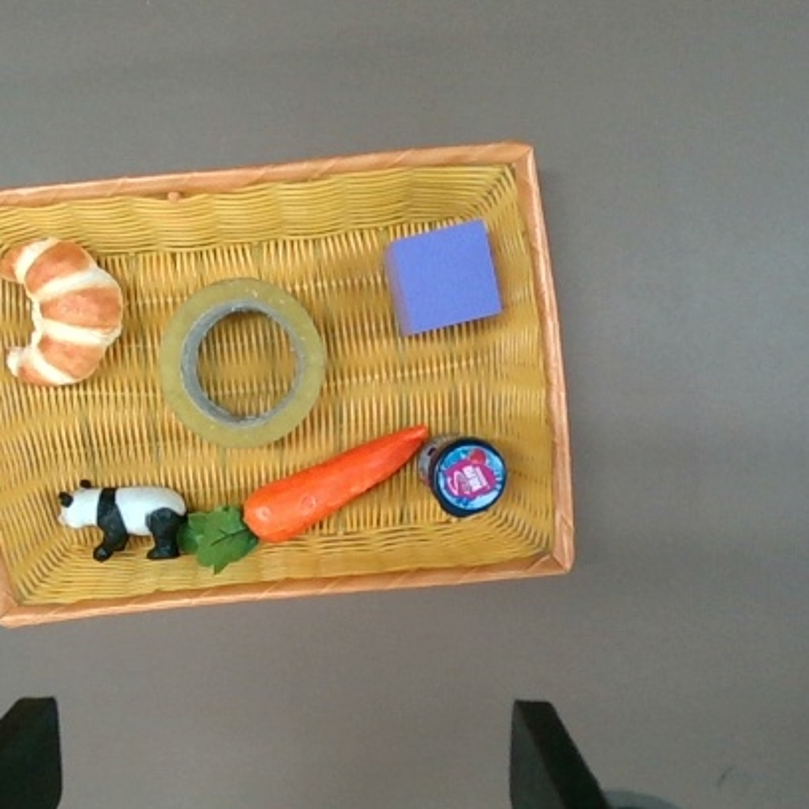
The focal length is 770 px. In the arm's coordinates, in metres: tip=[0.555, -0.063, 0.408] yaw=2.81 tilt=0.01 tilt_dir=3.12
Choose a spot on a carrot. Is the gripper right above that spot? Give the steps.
Carrot: pixel (294, 502)
Spot straight below the gripper: (313, 501)
Error right in the image ≈ -0.013 m
Error up in the image ≈ -0.001 m
Image right, in the arm's axes = (cos(yaw), sin(yaw)) = (cos(2.81), sin(2.81)) = (-0.946, 0.326)
Image up, in the arm's axes = (-sin(yaw), cos(yaw)) = (-0.326, -0.946)
Move = error right × image right + error up × image up = -0.013 × (-0.946, 0.326) + (-0.001) × (-0.326, -0.946) = (0.013, -0.003) m
New position = tip + move = (0.555, -0.063) + (0.013, -0.003) = (0.568, -0.066) m
Distance to move = √(0.013² + (-0.003)²) = 0.013 m
Lined up (within 0.02 m)? 0.013 < 0.02, so yes
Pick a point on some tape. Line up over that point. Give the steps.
Tape: pixel (229, 298)
Spot straight below the gripper: (313, 501)
Error right in the image ≈ -0.052 m
Error up in the image ≈ 0.139 m
Image right, in the arm's axes = (cos(yaw), sin(yaw)) = (cos(2.81), sin(2.81)) = (-0.946, 0.326)
Image up, in the arm's axes = (-sin(yaw), cos(yaw)) = (-0.326, -0.946)
Move = error right × image right + error up × image up = -0.052 × (-0.946, 0.326) + 0.139 × (-0.326, -0.946) = (0.004, -0.148) m
New position = tip + move = (0.555, -0.063) + (0.004, -0.148) = (0.559, -0.211) m
Distance to move = √(0.004² + (-0.148)²) = 0.148 m
Lined up already (within 0.02 m)? 0.148 ≥ 0.02, so no
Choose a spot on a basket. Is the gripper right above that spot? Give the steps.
Basket: pixel (308, 229)
Spot straight below the gripper: (313, 501)
Error right in the image ≈ 0.001 m
Error up in the image ≈ 0.190 m
Image right, in the arm's axes = (cos(yaw), sin(yaw)) = (cos(2.81), sin(2.81)) = (-0.946, 0.326)
Image up, in the arm's axes = (-sin(yaw), cos(yaw)) = (-0.326, -0.946)
Move = error right × image right + error up × image up = 0.001 × (-0.946, 0.326) + 0.190 × (-0.326, -0.946) = (-0.063, -0.179) m
New position = tip + move = (0.555, -0.063) + (-0.063, -0.179) = (0.492, -0.242) m
Distance to move = √((-0.063)² + (-0.179)²) = 0.190 m
Lined up (within 0.02 m)? 0.190 ≥ 0.02, so no
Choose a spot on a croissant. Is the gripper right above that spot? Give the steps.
Croissant: pixel (78, 300)
Spot straight below the gripper: (313, 501)
Error right in the image ≈ -0.150 m
Error up in the image ≈ 0.139 m
Image right, in the arm's axes = (cos(yaw), sin(yaw)) = (cos(2.81), sin(2.81)) = (-0.946, 0.326)
Image up, in the arm's axes = (-sin(yaw), cos(yaw)) = (-0.326, -0.946)
Move = error right × image right + error up × image up = -0.150 × (-0.946, 0.326) + 0.139 × (-0.326, -0.946) = (0.097, -0.180) m
New position = tip + move = (0.555, -0.063) + (0.097, -0.180) = (0.652, -0.243) m
Distance to move = √(0.097² + (-0.180)²) = 0.204 m
Lined up (within 0.02 m)? 0.204 ≥ 0.02, so no
